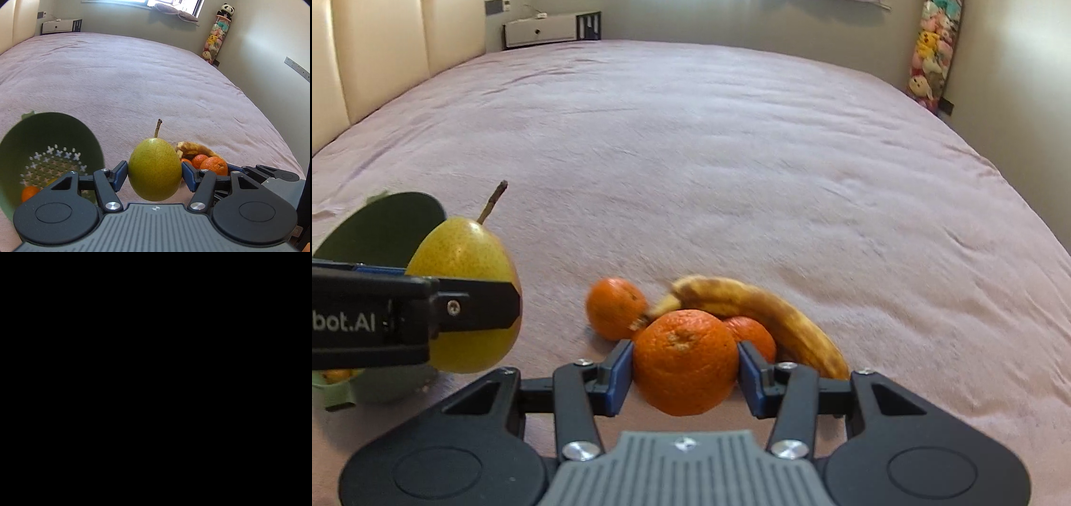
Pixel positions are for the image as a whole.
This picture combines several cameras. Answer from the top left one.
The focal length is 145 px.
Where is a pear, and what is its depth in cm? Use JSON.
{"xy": [155, 171], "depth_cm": 12.3}
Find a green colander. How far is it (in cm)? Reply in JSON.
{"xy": [48, 135], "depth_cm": 22.3}
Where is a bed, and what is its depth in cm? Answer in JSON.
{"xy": [135, 77], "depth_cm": 56.8}
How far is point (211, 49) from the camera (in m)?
2.071
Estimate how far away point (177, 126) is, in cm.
40.4
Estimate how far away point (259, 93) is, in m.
1.489
